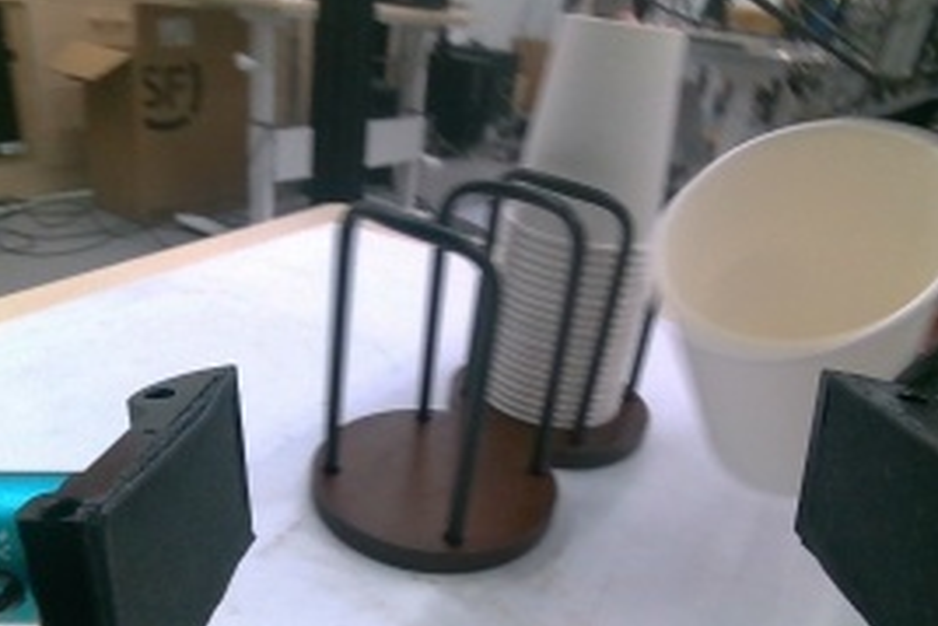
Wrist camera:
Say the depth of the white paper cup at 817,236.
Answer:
8.0 in
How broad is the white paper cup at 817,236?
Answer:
3.3 in
